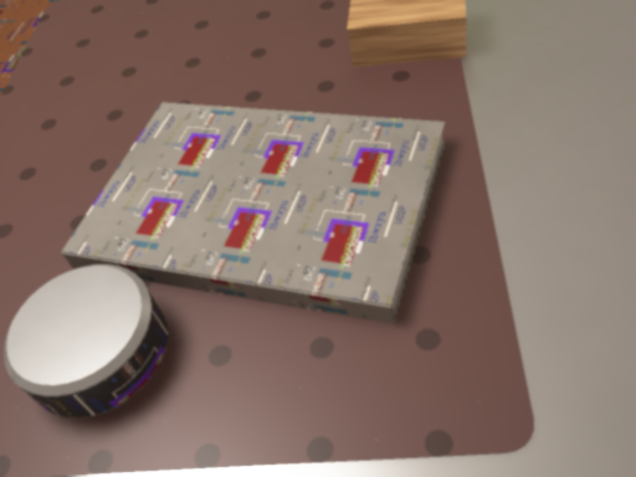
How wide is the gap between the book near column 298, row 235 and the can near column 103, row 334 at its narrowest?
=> 1 cm
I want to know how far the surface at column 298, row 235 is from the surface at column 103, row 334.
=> 12 cm
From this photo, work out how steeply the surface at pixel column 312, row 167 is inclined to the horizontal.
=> 0 degrees
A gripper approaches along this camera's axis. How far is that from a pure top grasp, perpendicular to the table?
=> 41 degrees
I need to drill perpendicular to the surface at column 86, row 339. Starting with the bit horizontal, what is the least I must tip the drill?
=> 90 degrees
